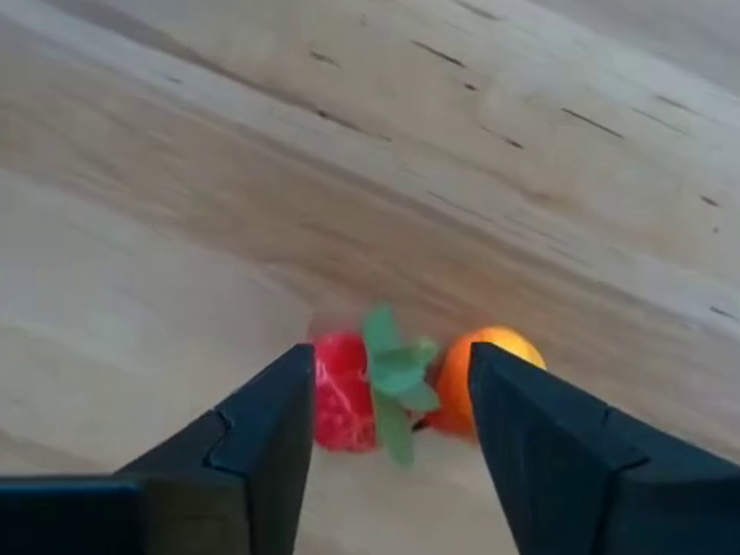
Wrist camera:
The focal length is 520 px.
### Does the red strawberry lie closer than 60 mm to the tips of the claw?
yep

